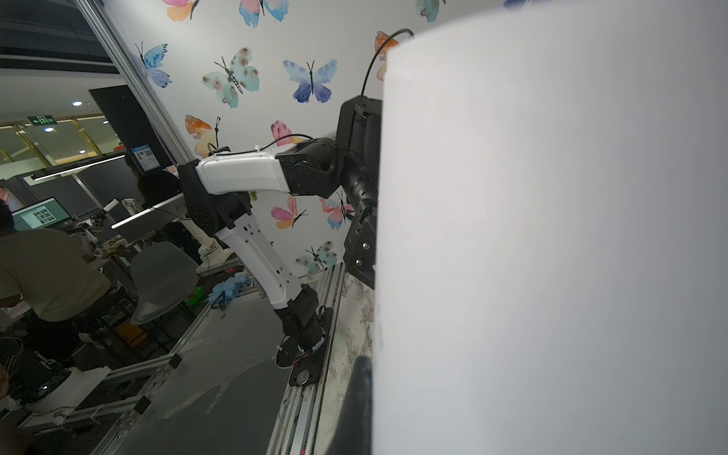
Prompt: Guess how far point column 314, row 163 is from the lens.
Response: Approximately 311 mm.

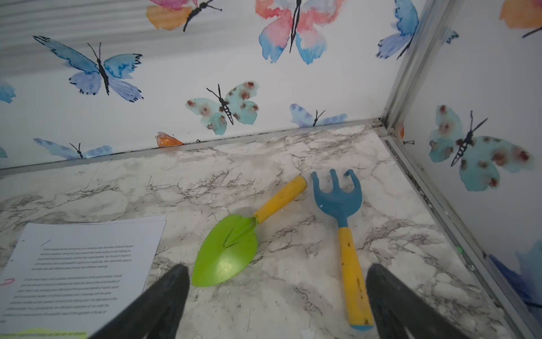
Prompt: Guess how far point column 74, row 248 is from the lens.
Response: Approximately 282 mm.

